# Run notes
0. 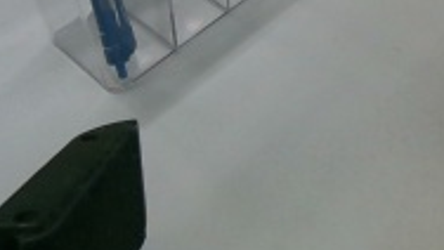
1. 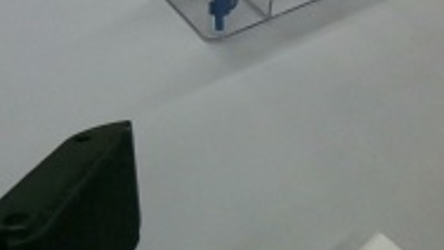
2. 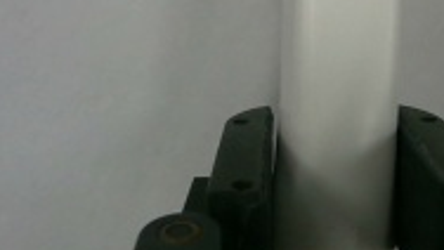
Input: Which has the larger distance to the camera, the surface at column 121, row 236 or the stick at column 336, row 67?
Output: surface at column 121, row 236
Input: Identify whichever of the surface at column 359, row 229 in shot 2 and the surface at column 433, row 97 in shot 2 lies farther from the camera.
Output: surface at column 433, row 97 in shot 2
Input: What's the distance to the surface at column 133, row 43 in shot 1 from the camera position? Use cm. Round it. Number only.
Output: 29
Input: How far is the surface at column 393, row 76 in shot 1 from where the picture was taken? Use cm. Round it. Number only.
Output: 29
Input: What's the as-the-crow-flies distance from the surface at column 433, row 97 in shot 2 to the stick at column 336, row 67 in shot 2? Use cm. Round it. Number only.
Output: 6
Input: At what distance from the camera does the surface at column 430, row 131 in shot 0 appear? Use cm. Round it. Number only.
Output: 26
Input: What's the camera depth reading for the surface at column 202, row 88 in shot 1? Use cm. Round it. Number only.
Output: 27
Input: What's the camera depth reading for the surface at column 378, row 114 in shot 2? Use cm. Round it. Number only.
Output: 8
